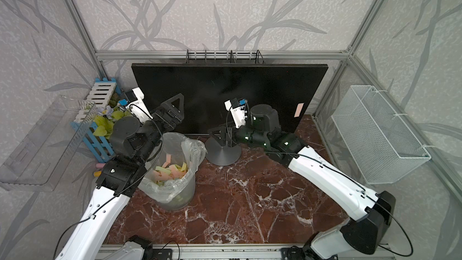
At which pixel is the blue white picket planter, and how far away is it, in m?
(100, 95), 0.938 m
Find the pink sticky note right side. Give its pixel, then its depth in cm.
(297, 113), 79.1 cm
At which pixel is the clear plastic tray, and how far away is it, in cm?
(41, 159), 69.3 cm
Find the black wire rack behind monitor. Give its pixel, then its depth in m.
(234, 56), 0.945 m
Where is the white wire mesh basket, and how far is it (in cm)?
(385, 149), 63.9 cm
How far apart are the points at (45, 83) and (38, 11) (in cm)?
23.4
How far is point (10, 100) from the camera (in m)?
0.581
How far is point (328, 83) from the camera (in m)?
1.115
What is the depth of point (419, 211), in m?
0.665
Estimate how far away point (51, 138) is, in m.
0.734
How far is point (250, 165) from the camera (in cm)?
101.7
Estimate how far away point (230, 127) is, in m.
0.599
